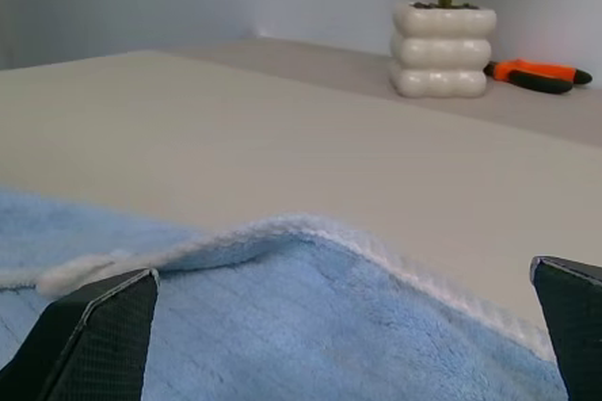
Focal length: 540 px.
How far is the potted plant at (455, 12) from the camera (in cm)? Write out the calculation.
True span ~ 9.3 cm
Edge pixels: (395, 12), (492, 12)
Span in the image = 492 - 395 = 97 px
Depth = focal length * true span / span in the image = 540 * 9.3 / 97 = 51.8 cm
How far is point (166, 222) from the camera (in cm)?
27.1
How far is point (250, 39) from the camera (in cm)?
83.1
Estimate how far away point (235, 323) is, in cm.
19.5
